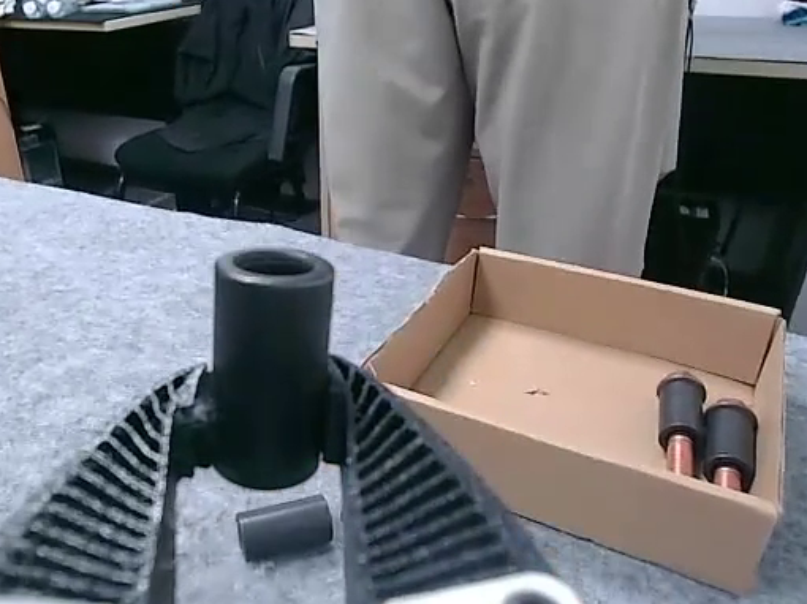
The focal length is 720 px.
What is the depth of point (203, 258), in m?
0.489
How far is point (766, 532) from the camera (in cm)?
22.8
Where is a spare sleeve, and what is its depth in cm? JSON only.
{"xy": [284, 525], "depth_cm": 25.9}
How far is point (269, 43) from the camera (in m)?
1.902
